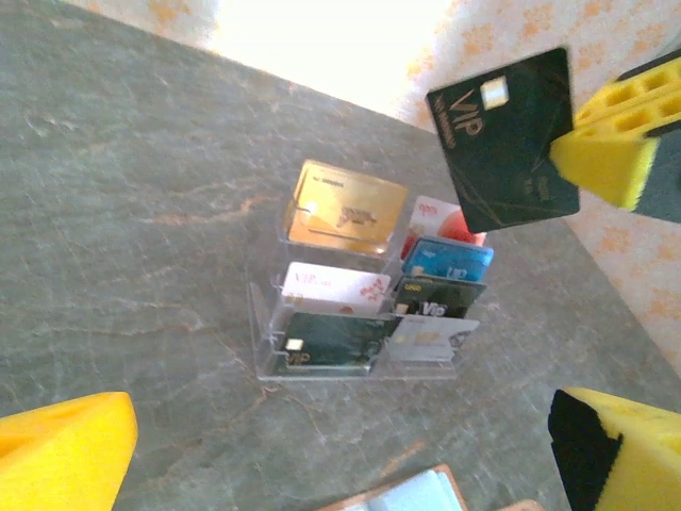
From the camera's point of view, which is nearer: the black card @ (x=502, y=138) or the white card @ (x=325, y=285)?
That's the black card.
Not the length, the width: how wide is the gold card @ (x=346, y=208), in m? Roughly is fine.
About 0.06 m across.
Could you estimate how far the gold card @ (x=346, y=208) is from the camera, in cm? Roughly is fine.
Somewhere near 31 cm.
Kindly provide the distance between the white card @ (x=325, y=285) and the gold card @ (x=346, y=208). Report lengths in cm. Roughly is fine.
Just about 6 cm.
